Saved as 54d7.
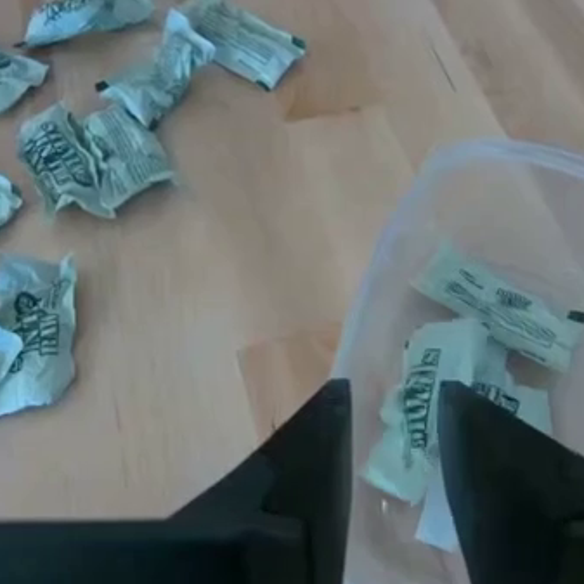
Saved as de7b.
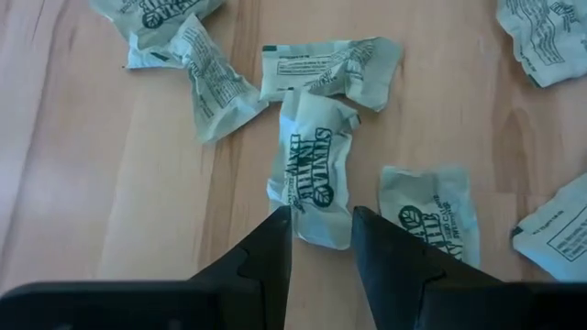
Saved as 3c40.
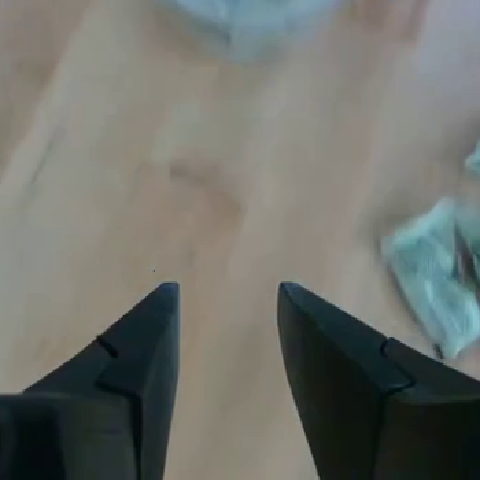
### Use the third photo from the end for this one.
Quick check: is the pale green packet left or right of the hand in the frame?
left

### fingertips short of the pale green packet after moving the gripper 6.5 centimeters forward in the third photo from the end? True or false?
True.

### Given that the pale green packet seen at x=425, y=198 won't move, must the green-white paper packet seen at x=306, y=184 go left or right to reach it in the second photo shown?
right

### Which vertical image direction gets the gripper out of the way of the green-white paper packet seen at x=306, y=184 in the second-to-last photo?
down

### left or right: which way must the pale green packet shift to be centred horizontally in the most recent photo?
left

